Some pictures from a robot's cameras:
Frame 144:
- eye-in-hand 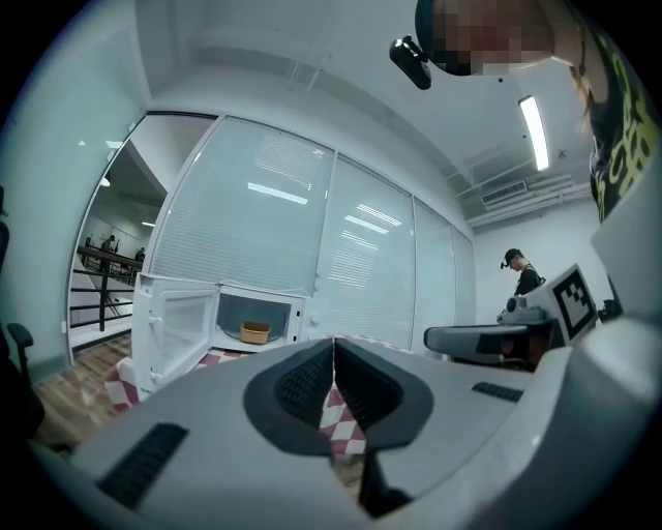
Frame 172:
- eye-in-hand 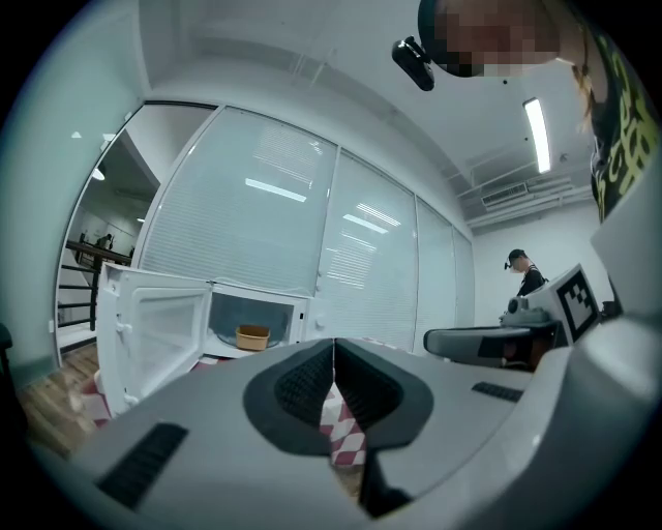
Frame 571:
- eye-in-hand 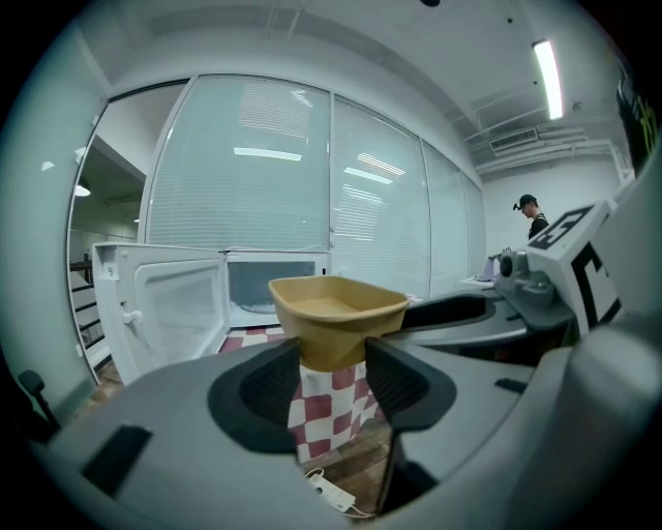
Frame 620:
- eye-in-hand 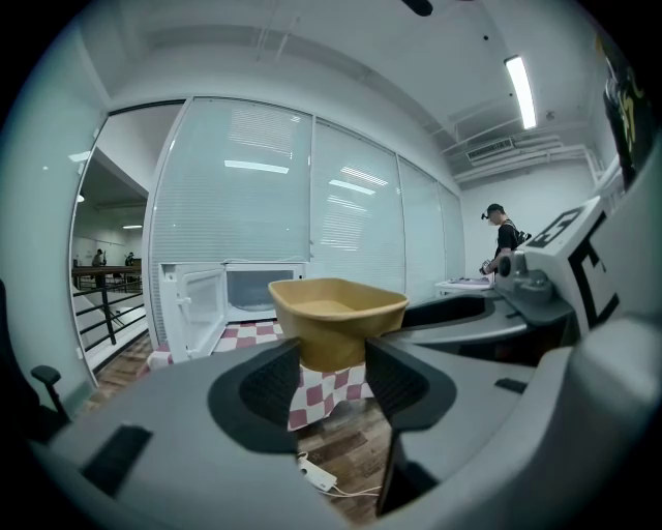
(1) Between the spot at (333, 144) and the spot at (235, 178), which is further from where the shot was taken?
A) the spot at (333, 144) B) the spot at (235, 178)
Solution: A)
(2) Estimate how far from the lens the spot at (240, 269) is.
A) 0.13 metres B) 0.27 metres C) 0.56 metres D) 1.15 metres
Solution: C)
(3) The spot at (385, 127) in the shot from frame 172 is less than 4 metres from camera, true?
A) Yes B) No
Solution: A)
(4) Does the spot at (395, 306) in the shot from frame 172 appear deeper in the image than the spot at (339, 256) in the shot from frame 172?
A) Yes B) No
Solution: A)
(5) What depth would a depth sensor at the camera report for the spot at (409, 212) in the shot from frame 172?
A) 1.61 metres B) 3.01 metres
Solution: A)
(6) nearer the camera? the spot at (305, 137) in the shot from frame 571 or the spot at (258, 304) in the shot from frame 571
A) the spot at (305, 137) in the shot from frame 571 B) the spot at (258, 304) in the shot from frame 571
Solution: B)
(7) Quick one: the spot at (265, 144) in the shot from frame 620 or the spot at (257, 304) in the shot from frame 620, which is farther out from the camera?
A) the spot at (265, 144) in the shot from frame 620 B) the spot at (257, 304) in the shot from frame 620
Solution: A)
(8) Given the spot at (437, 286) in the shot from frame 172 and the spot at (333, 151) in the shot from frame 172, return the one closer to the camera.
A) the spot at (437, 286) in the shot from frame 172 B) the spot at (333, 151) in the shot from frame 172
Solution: B)
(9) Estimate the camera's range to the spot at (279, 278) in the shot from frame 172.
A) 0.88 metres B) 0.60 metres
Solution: A)
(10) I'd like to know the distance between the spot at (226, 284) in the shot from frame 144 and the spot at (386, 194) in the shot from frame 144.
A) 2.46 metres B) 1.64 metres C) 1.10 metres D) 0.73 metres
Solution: B)
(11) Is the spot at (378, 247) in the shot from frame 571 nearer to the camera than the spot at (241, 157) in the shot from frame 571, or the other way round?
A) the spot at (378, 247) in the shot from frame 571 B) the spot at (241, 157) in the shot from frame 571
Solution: B)
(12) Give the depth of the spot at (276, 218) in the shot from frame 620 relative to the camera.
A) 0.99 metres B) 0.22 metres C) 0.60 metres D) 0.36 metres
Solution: A)
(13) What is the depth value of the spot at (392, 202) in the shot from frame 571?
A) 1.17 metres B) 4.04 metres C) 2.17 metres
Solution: A)
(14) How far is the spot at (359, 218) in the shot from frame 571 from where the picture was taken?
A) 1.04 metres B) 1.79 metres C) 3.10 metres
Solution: A)
